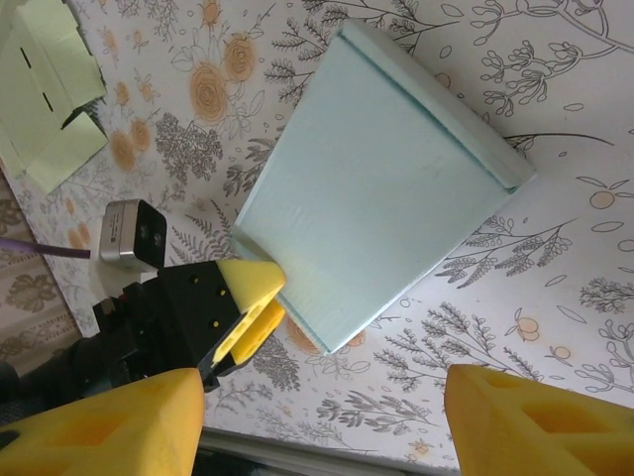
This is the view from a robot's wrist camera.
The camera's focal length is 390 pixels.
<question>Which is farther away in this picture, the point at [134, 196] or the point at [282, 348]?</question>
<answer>The more distant is the point at [134, 196].</answer>
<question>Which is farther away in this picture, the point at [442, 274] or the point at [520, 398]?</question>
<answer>The more distant is the point at [442, 274].</answer>
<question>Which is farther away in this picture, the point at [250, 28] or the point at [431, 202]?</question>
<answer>The more distant is the point at [250, 28].</answer>
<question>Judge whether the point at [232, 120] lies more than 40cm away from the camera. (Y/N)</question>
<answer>N.</answer>
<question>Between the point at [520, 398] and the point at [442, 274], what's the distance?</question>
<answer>About 15.4cm apart.</answer>
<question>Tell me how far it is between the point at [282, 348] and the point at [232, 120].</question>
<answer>Somewhere around 18.9cm.</answer>
